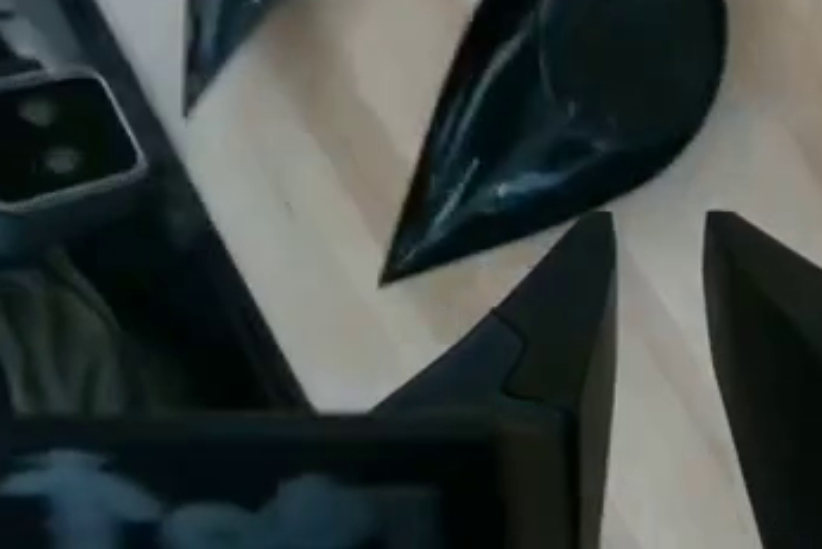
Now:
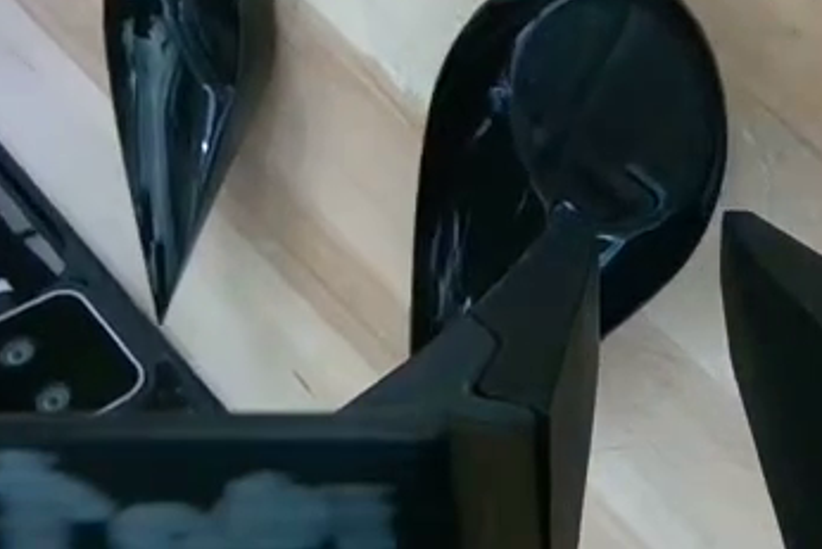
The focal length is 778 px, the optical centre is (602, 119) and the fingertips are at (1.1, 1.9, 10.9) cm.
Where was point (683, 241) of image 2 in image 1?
[657, 158]
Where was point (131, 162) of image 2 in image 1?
out of view
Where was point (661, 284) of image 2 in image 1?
[627, 189]
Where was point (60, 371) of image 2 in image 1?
[70, 138]
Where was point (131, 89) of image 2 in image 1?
out of view
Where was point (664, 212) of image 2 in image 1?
[648, 137]
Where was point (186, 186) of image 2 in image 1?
[236, 11]
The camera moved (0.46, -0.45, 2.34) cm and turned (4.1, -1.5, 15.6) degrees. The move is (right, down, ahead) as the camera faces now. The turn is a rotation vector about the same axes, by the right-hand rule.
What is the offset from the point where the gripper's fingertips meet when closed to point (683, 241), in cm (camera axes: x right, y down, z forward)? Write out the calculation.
In image 1: (657, 158)
Lens distortion: small
Corrected for the turn = (657, 158) rotated by (-4.1, 1.5, -15.6) degrees = (694, 194)
Parallax in y = 194 - 241 = -47 px
Pixels from centre = 194 - 119 = 75 px
Depth = (focal length * move down - pixels from centre * move ahead) / parallax = (778 * (-0.45) - 75 * 2.34) / (-47) = (-350.1 - 175.5) / (-47) = -525.6 / (-47) = 11.2 cm
Right of the camera = (x - centre x) * depth / focal length = (683 - 602) * 11.2 / 778 = 1.2 cm
Down from the camera = (y - centre y) * depth / focal length = (241 - 119) * 11.2 / 778 = 1.8 cm
Offset = (right, down, depth) - fingertips = (1.2, 1.8, 11.2) - (1.1, 1.9, 10.9) = (0.1, -0.1, 0.3) cm
Would the fingertips close on that exact spot? yes
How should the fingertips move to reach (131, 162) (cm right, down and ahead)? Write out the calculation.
In image 1: out of view, so can't triangulate
Depth by eye ≈ 17.5 cm
Right of the camera = (x - centre x) * depth / focal length = (131 - 602) * 17.5 / 778 = -10.6 cm
Down from the camera = (y - centre y) * depth / focal length = (162 - 119) * 17.5 / 778 = 1.0 cm
Offset = (right, down, depth) - fingertips = (-10.6, 1.0, 17.5) - (1.1, 1.9, 10.9) = (-11.7, -0.9, 6.6) cm
Would the fingertips close on that exact spot? no
